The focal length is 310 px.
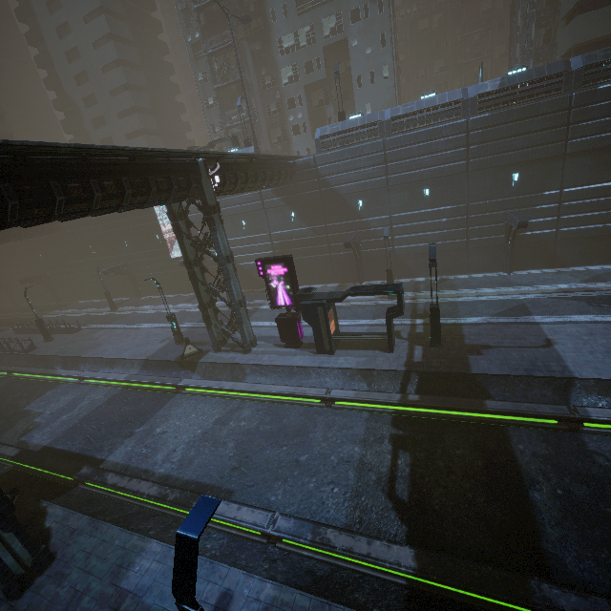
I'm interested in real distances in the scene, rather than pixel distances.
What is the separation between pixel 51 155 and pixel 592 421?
71.6 ft

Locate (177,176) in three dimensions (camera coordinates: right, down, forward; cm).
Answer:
(-643, -647, 1529)

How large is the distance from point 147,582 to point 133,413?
37.6 feet

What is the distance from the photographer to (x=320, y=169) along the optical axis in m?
27.1

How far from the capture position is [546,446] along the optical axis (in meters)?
11.5

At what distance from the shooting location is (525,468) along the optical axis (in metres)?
10.9

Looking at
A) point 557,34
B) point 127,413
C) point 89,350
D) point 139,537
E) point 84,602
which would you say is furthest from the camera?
point 557,34

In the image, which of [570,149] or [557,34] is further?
[557,34]

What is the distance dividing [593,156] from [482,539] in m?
25.3

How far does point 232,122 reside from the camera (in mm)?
39969

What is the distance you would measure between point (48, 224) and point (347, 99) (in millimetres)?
42859

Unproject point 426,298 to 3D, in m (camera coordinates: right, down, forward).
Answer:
(9.30, -0.55, 23.53)

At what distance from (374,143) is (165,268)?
2792 centimetres

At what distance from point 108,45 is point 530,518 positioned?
216ft

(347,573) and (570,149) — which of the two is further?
(570,149)

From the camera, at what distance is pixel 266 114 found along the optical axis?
4025cm

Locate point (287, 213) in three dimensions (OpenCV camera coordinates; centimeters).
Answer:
(-173, -904, 2997)

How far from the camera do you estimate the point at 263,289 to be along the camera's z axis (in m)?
33.8

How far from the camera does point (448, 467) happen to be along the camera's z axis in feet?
37.6

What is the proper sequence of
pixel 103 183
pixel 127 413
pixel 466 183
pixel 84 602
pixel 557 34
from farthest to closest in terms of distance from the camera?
1. pixel 557 34
2. pixel 466 183
3. pixel 127 413
4. pixel 103 183
5. pixel 84 602

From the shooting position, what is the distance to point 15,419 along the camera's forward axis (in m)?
20.4

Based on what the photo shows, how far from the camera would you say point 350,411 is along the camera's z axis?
49.7 ft

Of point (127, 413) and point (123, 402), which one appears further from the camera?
point (123, 402)
